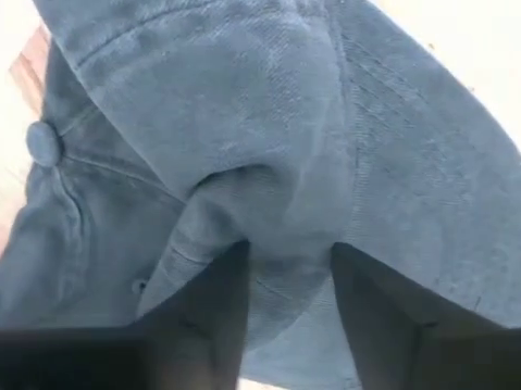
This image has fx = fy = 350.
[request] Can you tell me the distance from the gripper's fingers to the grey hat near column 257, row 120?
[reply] About 4.3 centimeters.
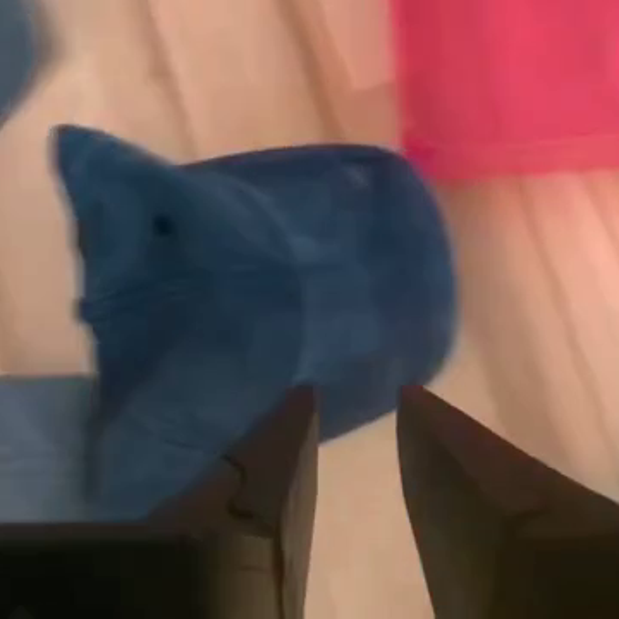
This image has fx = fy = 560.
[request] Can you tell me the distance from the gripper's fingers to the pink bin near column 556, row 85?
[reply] About 27.4 centimeters.
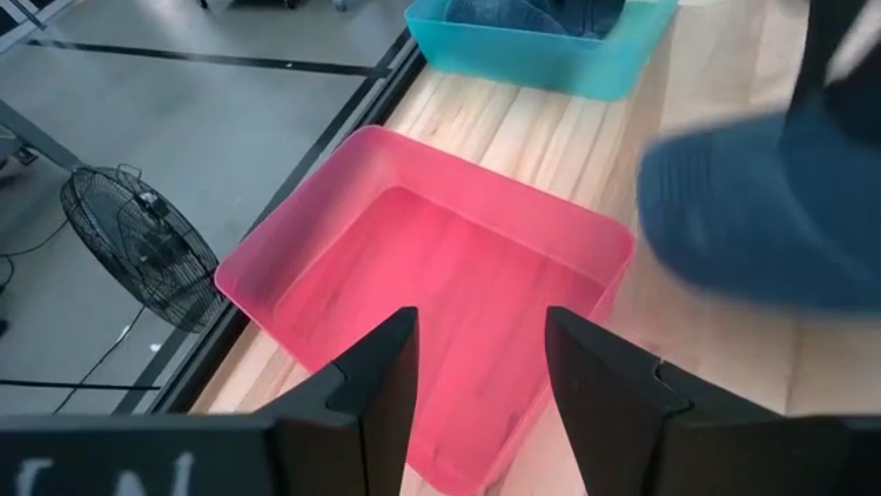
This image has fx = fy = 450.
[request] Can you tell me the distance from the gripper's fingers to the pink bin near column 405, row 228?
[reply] About 30.1 centimeters.
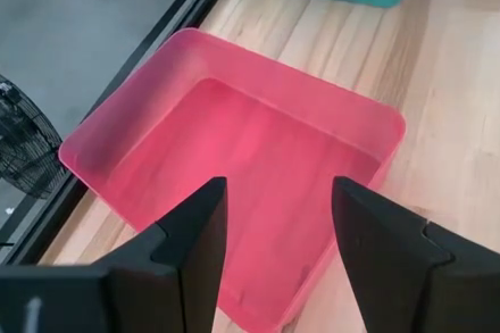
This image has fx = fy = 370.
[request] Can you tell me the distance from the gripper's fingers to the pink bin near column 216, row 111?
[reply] About 30.1 centimeters.
